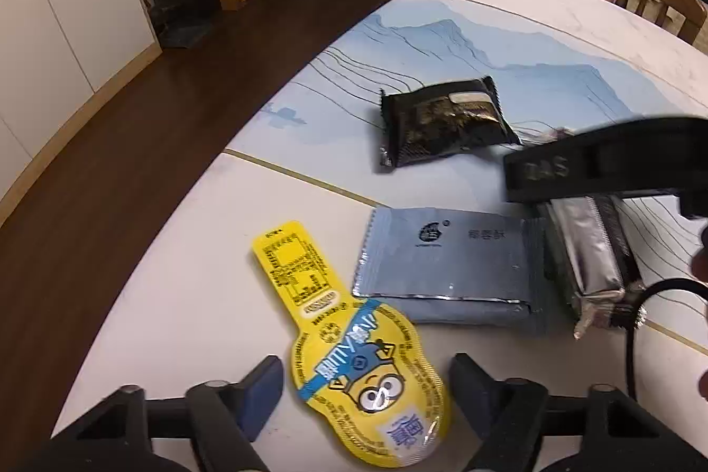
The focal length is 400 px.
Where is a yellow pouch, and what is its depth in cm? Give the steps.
Location: (360, 369)
Edge pixels: (297, 388), (387, 306)
Size in pixels = √((387 - 297)² + (388 - 306)²) = 122 px
Real size ≈ 5.1 cm
Distance from the camera = focal length · real size / size in pixels = 400 · 5.1 / 122 = 16.7 cm
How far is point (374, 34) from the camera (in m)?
0.290
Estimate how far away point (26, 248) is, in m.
1.054
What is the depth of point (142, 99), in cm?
137.9
